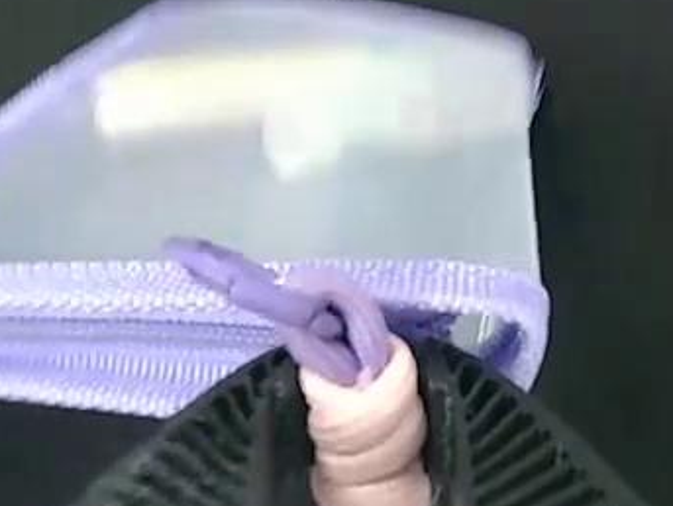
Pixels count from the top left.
What's the z-distance of point (554, 2) from the camera? [centimetres] Leave out the unit.
Answer: 30.7
Which one's nearer, point (622, 79) or point (340, 381)?
Answer: point (340, 381)
Give the depth of point (422, 0) relative to the camera. [centimetres] Leave out the unit.
Answer: 30.8
Would you say point (554, 373) lies more than 60 cm from where the camera is? Reply YES or NO.
Answer: NO
Using depth, how far is point (577, 277) from point (622, 79)? [centimetres] Leave out the unit.
Answer: 7.2
